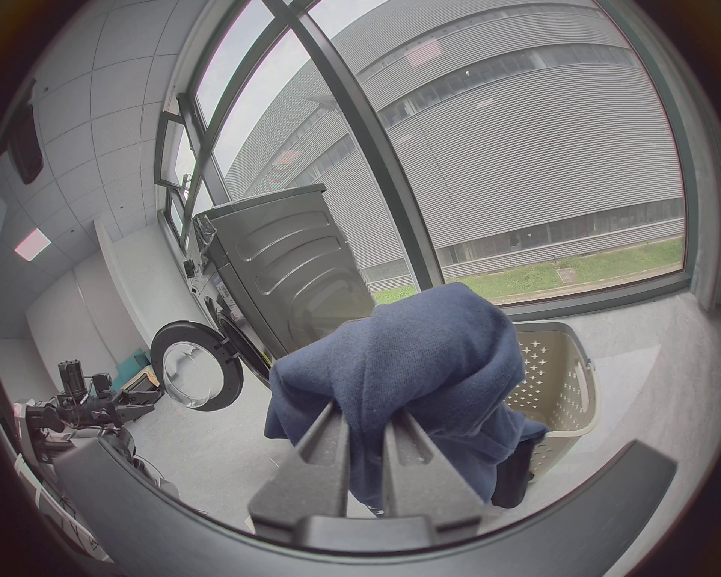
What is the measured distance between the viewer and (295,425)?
0.085m

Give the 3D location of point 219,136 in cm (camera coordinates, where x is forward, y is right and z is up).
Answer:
(119.7, -123.4, 133.0)

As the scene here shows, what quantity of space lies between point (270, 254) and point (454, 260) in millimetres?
799

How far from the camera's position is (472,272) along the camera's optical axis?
856 mm

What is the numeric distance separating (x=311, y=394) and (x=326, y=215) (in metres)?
0.559

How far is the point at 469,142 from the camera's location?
1.931ft

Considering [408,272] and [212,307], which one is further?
[408,272]

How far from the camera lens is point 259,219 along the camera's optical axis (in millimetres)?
402

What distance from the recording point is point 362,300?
63.1 centimetres

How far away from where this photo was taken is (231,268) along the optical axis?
0.344 meters

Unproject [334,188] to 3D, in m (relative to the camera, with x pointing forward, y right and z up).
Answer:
(0.957, -0.138, 0.526)

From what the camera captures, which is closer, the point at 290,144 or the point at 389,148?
the point at 389,148

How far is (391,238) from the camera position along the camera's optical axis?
0.944m

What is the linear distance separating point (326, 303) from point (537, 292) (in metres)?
0.939

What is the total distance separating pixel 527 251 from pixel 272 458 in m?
1.416

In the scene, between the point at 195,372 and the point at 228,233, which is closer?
the point at 228,233

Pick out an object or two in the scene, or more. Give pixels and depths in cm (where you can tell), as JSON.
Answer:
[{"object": "grey washing machine", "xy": [293, 264], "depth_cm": 46.1}, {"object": "beige laundry basket", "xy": [560, 380]}, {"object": "navy blue hoodie", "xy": [420, 376]}]

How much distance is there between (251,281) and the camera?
14.74 inches
